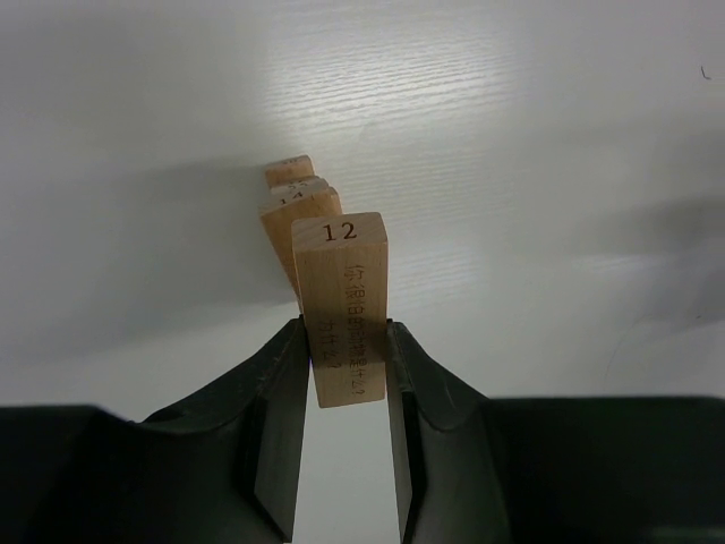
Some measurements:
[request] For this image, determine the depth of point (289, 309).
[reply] approximately 270 millimetres
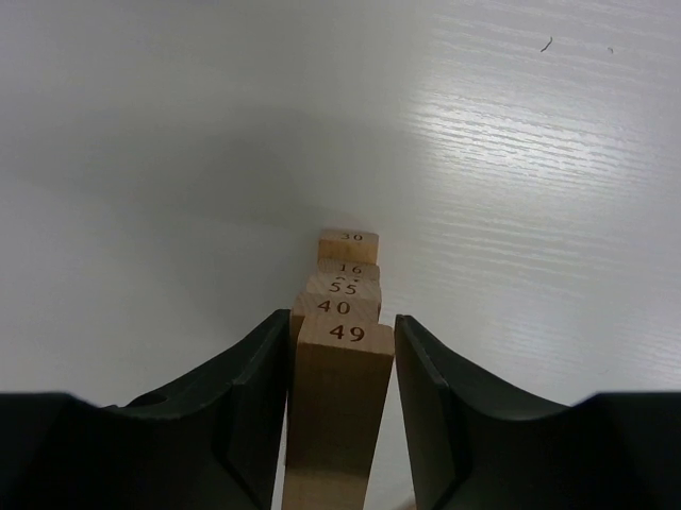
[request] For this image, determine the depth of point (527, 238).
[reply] approximately 178 millimetres
